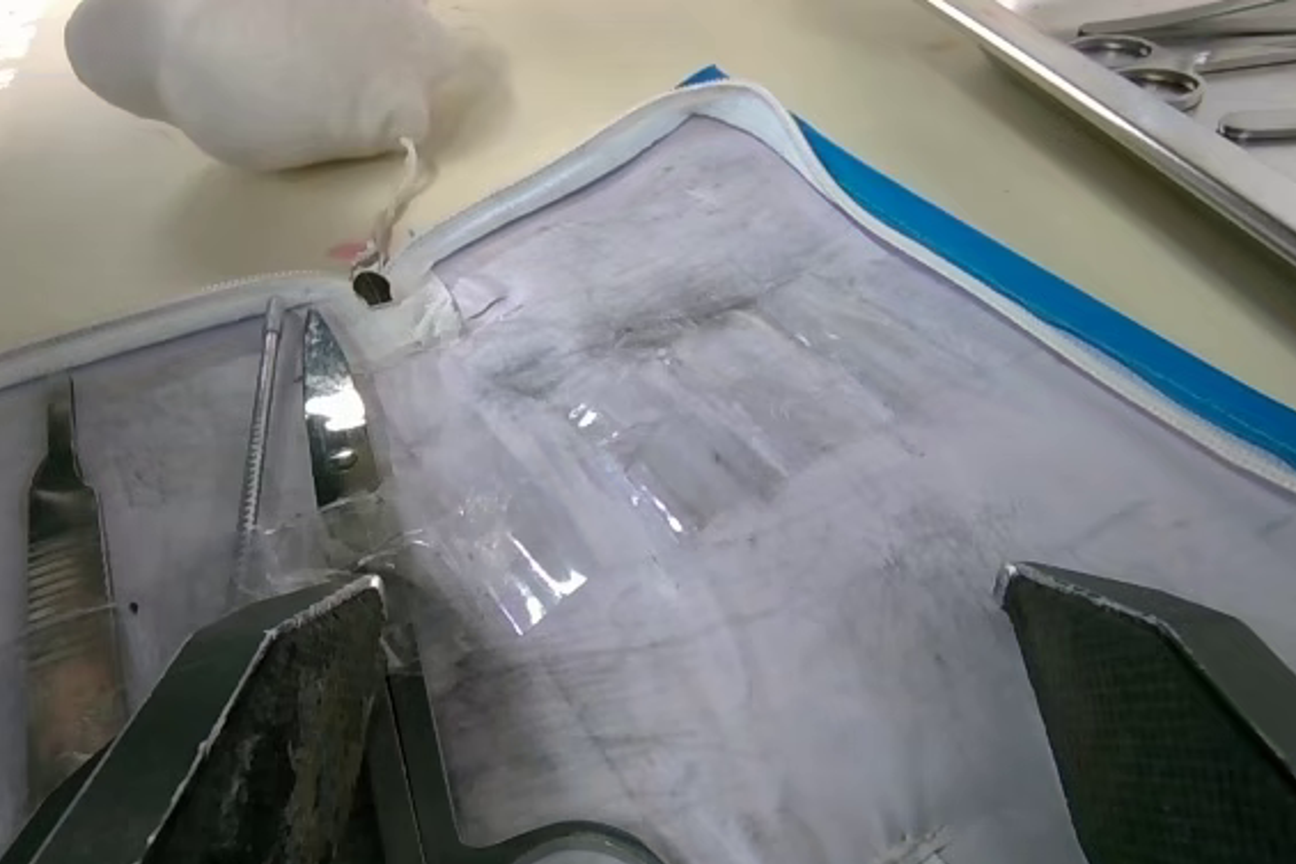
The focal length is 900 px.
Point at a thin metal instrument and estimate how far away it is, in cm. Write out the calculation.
Pixel: (72, 642)
Opposite edges: (27, 591), (108, 590)
Size in the image = √((108 - 27)² + (591 - 590)²) = 81 px
Physical size ≈ 1.0 cm
Depth = focal length · physical size / size in the image = 900 · 1.0 / 81 = 11.1 cm
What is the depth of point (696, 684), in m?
0.101
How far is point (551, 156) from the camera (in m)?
0.177
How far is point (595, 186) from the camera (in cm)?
16.5
